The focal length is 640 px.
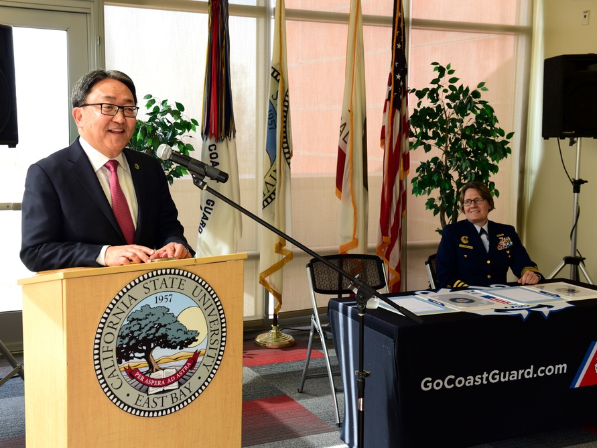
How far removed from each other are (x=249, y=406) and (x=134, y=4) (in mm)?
3004

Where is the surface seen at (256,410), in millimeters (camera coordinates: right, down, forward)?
(-242, 1082, 3726)

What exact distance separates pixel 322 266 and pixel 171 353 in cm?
231

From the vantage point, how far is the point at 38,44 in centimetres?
450

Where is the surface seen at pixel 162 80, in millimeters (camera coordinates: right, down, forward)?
(-1040, -1093, 4876)

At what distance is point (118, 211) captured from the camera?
2.15m

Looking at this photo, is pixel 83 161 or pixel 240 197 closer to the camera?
pixel 83 161

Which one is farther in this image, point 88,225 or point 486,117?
point 486,117

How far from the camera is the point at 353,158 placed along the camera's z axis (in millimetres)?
5066

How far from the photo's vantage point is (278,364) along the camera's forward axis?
4592 millimetres

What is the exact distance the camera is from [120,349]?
1.67 m

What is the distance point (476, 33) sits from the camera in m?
6.15

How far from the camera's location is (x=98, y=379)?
5.40 ft

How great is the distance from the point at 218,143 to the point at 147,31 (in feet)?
3.62

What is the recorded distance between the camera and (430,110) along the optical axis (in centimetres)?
530

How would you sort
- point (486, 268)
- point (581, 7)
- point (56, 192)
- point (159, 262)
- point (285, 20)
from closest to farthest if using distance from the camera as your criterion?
point (159, 262) → point (56, 192) → point (486, 268) → point (285, 20) → point (581, 7)

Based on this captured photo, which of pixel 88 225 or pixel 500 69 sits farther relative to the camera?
pixel 500 69

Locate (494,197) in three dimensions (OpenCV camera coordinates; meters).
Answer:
(1.93, -0.26, 6.33)

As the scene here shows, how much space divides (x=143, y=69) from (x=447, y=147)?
2.54 m

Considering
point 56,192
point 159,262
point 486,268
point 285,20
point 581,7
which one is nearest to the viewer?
point 159,262

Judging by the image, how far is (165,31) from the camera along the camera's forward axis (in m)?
4.85

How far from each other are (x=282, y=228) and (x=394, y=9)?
1.98m

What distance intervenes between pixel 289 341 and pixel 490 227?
185cm
